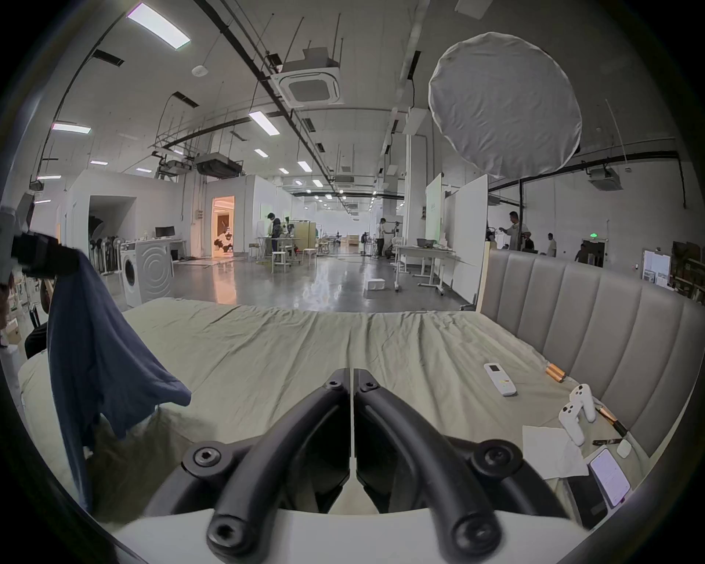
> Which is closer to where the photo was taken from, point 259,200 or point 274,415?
point 274,415
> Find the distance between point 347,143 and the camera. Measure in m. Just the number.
6.50
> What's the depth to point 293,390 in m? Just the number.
0.44
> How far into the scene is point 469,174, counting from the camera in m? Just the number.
5.91
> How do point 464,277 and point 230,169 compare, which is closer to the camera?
point 464,277
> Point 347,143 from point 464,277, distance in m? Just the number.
6.47
